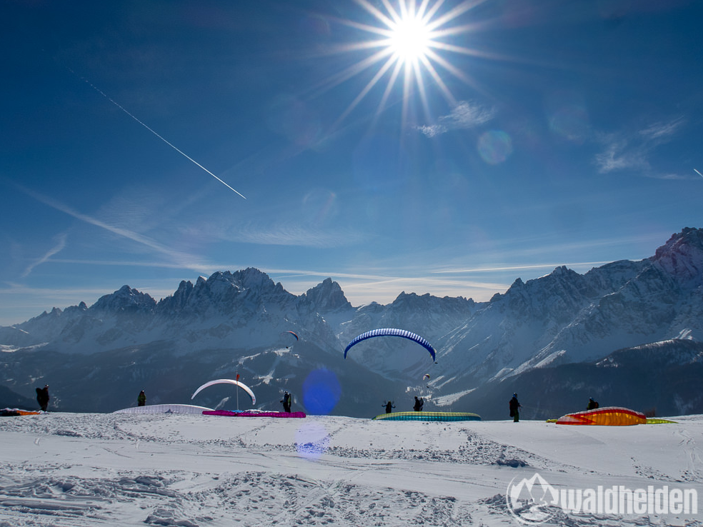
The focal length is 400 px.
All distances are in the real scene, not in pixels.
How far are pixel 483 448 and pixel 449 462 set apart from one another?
2.63m

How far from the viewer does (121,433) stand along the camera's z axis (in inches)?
842

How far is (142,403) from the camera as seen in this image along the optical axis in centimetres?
4326

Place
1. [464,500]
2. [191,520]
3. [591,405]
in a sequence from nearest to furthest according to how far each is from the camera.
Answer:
[191,520] → [464,500] → [591,405]

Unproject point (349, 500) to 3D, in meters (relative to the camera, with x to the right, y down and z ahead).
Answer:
(-0.05, 6.32, 10.68)

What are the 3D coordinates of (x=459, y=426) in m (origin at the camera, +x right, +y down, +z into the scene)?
(6.48, 9.96, 24.38)

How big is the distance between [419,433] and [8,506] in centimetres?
1744

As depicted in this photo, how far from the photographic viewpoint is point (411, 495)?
11.1 metres

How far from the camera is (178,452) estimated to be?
16.5m

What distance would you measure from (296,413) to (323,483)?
2649 cm

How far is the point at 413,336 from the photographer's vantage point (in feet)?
142

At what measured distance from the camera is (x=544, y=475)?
43.8ft

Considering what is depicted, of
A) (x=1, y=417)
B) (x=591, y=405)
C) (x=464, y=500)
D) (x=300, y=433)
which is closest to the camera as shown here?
(x=464, y=500)

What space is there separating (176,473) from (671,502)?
14180 millimetres

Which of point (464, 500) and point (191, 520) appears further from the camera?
point (464, 500)

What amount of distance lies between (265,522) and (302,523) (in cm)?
85

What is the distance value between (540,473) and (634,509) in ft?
11.5

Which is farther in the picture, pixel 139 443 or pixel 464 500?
pixel 139 443

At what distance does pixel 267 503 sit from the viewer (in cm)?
1045

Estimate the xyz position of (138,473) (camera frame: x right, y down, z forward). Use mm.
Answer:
(-6407, 6385, 12227)

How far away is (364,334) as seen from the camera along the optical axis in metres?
47.1

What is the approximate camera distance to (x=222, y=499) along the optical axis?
1051cm
